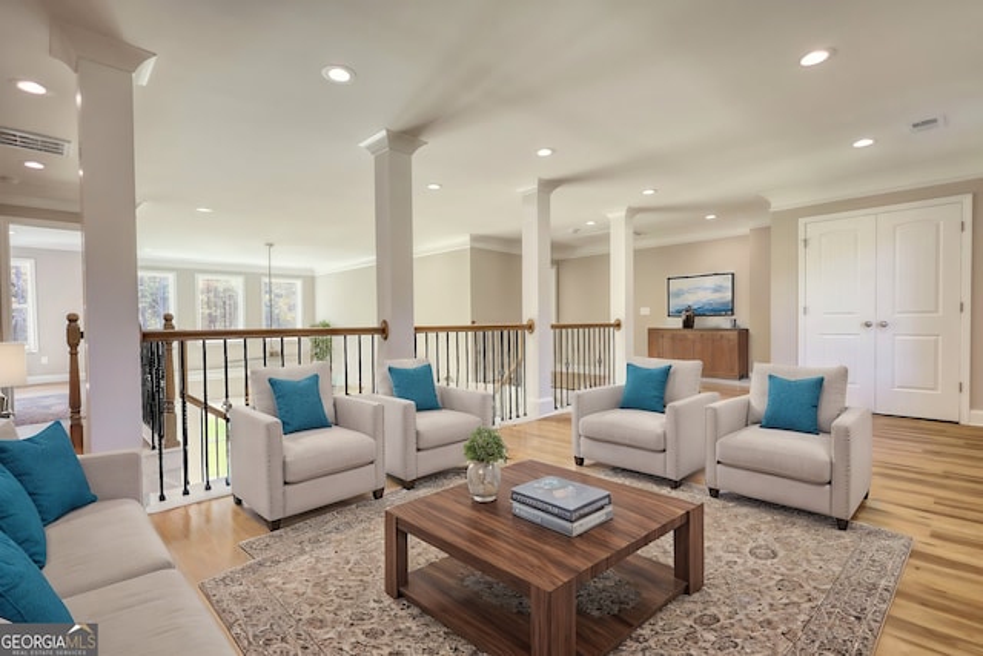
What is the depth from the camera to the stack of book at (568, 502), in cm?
189.5
